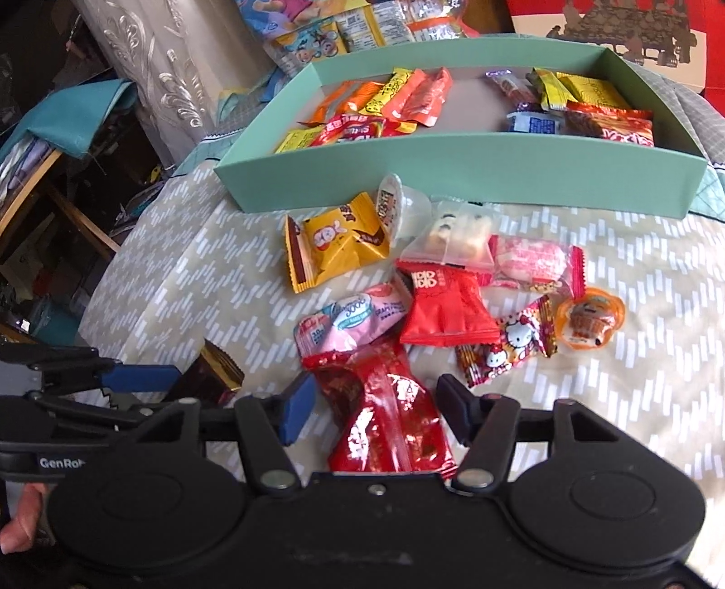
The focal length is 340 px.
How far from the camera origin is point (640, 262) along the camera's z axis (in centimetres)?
16.5

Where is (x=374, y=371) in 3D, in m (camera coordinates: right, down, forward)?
(0.000, 0.030, 0.136)

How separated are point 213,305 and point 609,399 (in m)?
0.27

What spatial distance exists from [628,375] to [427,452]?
0.374ft

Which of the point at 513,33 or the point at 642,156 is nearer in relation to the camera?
the point at 642,156

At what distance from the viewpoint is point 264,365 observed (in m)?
0.20

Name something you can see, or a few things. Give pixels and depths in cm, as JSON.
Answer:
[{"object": "orange jelly cup", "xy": [589, 321], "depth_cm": 14.3}, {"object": "shiny red foil packet", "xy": [389, 416], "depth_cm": 12.7}, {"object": "pink packet", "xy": [349, 317], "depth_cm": 18.6}, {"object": "yellow packet", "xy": [335, 239], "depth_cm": 20.5}, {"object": "Hello Kitty candy", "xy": [512, 344], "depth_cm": 15.4}]

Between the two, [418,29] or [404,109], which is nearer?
[404,109]

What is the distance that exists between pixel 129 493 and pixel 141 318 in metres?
0.26

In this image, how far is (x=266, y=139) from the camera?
11.96 inches

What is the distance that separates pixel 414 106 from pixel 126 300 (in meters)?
0.36

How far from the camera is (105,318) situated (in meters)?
0.29

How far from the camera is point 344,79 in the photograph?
0.37m

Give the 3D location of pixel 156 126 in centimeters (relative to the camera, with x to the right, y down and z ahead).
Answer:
(-45.9, -36.4, 52.9)

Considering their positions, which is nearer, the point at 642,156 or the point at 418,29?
the point at 642,156

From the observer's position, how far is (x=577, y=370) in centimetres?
14.8

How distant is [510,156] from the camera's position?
18.2 centimetres

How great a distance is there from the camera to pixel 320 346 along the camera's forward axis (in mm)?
185
